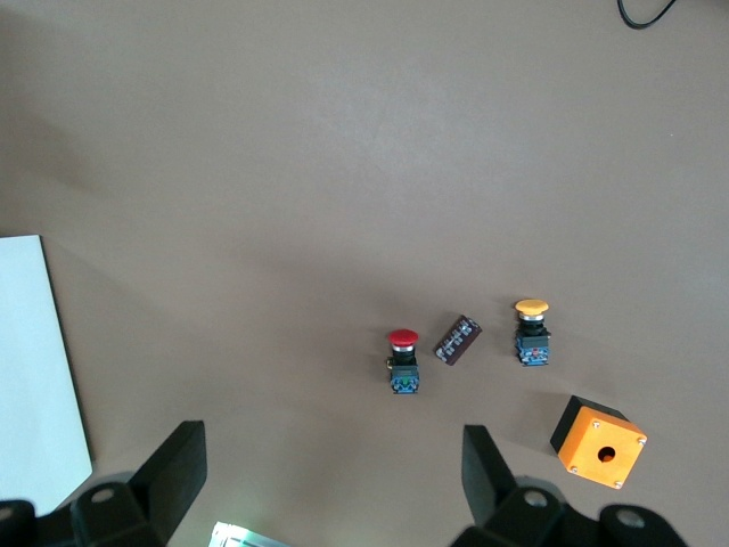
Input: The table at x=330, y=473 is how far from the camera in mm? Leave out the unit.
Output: 626
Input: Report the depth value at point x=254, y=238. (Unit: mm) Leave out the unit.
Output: 570
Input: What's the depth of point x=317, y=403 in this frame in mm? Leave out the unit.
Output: 608
